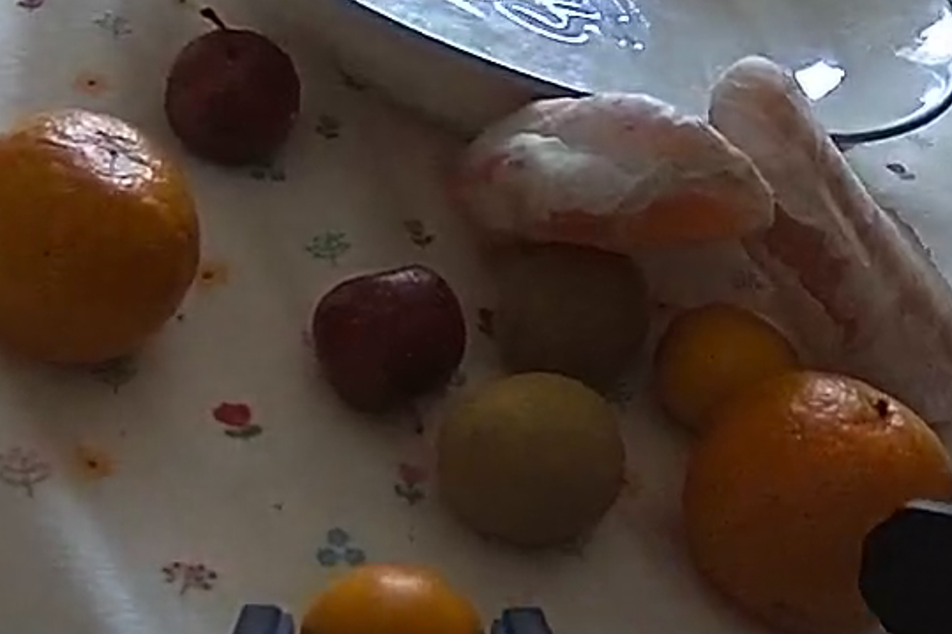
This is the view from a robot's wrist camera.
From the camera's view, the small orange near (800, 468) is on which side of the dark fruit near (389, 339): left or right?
Right
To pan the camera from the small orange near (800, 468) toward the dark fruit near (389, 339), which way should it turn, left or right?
Left
